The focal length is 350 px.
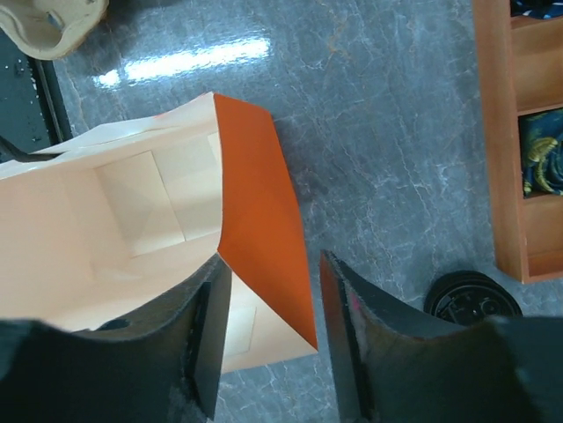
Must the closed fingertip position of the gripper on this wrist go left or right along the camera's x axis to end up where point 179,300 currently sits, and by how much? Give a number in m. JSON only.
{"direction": "left", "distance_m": 0.025}

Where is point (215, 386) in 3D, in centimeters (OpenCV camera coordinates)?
(-2.2, 5.9, 11.6)

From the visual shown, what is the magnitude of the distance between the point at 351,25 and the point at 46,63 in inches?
13.00

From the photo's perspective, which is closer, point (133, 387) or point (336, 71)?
point (133, 387)

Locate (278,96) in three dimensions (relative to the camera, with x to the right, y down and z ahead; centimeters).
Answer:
(-0.2, -12.4, 36.9)

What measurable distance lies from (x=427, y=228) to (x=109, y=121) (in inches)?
14.90

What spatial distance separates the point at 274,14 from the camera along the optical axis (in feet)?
1.158

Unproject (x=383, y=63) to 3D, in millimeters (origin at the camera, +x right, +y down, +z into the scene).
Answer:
(109, -156, 360)

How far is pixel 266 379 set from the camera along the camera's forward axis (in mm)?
439

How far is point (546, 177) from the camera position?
1.088 ft

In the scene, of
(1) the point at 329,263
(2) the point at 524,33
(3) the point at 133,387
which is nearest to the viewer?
(3) the point at 133,387

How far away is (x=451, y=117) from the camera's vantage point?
0.369m

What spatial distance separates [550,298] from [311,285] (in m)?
0.287

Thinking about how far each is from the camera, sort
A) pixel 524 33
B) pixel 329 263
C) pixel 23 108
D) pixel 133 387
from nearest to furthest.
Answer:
pixel 133 387 < pixel 329 263 < pixel 524 33 < pixel 23 108

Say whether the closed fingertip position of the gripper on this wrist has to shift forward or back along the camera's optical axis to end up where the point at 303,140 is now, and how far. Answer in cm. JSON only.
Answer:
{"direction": "forward", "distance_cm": 22.9}

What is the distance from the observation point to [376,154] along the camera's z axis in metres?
0.379

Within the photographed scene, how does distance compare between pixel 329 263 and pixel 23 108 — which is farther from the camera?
pixel 23 108

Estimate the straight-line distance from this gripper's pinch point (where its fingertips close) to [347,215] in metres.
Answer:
0.258

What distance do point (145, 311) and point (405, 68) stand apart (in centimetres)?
36.6

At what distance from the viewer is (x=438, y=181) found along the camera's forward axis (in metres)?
0.383

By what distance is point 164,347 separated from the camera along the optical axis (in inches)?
2.58

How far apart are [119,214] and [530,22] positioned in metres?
0.479

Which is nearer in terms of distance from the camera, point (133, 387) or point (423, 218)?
point (133, 387)

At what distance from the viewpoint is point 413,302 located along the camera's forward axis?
413 millimetres

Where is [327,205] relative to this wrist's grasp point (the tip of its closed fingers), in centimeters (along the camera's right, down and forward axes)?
(5.6, -2.8, 24.3)

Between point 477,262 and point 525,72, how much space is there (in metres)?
0.211

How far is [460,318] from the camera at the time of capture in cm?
37.8
